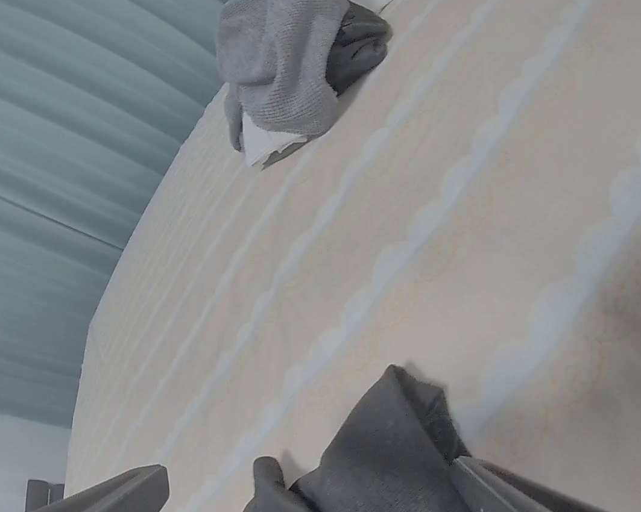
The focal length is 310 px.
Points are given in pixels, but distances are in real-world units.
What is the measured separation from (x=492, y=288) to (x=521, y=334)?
2.2 centimetres

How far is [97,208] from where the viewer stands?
4.112ft

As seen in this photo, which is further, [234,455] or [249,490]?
[234,455]

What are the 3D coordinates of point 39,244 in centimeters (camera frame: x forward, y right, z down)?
(118.0, -134.1, -11.2)

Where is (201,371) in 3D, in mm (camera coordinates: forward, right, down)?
(248, -104, 99)

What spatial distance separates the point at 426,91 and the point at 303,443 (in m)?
0.233

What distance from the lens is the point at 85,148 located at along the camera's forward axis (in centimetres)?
112.9

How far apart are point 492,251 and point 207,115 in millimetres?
973

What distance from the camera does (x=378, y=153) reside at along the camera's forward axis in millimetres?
208

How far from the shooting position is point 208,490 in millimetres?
174

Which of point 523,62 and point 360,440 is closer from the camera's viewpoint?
point 360,440

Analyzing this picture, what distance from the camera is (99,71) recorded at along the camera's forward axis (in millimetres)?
1025

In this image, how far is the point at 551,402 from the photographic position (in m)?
0.083

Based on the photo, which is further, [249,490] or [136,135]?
[136,135]

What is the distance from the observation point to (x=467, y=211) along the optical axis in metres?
0.142

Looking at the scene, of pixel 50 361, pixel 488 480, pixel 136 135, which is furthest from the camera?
pixel 50 361

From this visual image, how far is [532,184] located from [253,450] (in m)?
0.205

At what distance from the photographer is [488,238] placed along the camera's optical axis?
0.128m

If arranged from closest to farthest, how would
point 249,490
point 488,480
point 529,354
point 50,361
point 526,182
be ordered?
point 488,480, point 529,354, point 526,182, point 249,490, point 50,361

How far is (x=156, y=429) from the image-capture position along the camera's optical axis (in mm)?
270

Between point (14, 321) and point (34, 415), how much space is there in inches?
35.40

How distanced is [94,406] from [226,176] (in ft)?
1.961

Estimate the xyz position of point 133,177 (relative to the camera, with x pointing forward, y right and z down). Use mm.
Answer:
(1275, -830, -378)
